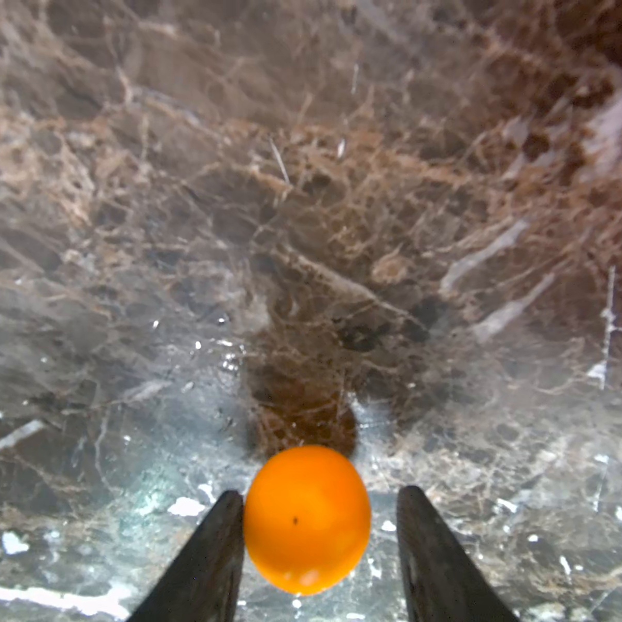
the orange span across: 0.032 m
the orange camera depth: 0.083 m
